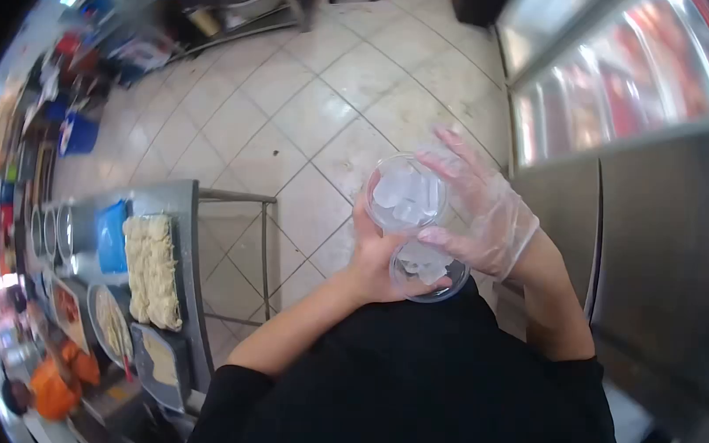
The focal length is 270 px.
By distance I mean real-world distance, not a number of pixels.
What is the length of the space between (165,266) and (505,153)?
1726 mm

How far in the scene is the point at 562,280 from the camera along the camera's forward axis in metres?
0.22

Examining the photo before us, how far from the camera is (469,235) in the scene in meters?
0.25

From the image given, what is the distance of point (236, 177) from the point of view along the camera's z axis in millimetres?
1620

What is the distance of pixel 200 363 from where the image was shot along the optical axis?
752 mm

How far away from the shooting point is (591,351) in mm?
235

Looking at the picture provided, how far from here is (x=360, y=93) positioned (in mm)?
1500

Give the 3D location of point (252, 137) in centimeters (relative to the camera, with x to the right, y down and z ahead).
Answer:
(-65.8, -55.0, 160.0)

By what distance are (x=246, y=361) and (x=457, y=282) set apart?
0.32m

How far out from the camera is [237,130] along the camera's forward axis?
1.60 metres

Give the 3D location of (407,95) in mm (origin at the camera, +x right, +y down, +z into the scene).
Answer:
(303, -755, 1468)

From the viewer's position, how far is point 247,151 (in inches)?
63.59

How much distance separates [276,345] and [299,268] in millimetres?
1278

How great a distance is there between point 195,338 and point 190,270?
0.793ft

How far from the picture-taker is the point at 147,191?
69.91 inches

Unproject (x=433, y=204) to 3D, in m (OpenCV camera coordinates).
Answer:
(0.084, -0.019, 0.281)
